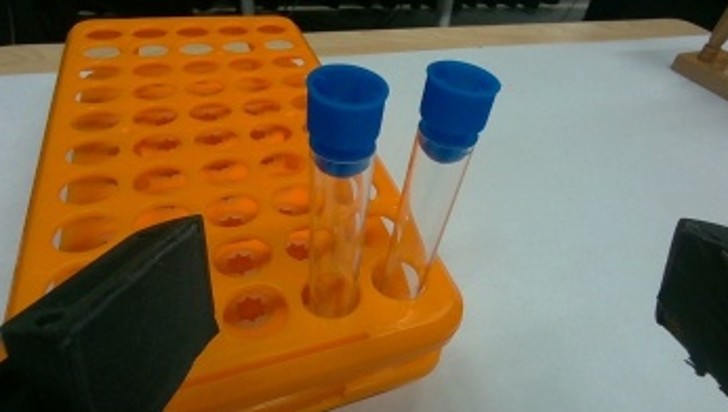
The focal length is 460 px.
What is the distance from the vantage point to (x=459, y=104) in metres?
0.097

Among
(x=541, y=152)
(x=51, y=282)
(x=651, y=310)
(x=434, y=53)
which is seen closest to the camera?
(x=51, y=282)

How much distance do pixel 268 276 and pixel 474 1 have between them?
2.511 metres

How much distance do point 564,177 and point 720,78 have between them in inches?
9.36

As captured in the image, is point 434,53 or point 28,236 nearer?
point 28,236

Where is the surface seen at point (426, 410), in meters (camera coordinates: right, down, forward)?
(0.023, 0.074, 0.162)

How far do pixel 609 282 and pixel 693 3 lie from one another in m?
1.343

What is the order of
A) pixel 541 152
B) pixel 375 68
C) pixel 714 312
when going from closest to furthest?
pixel 714 312, pixel 541 152, pixel 375 68

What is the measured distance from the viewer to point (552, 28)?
1.758 ft

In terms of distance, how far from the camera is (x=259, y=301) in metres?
0.140

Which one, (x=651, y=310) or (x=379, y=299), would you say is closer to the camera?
(x=379, y=299)

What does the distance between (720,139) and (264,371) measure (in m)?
0.376

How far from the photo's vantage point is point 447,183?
11.4cm

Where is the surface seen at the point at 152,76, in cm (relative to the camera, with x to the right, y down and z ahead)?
(-10.4, -6.4, 23.3)

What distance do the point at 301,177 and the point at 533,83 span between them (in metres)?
0.269

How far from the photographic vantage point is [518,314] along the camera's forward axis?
0.197 m

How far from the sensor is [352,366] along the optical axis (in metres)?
0.132

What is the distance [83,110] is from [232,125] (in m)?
0.063

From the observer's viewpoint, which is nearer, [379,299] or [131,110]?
[379,299]

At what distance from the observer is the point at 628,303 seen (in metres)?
0.206

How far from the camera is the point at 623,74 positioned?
403mm

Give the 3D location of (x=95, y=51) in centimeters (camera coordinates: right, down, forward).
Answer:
(-13.8, -8.0, 24.5)

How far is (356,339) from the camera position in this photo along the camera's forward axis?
131 millimetres
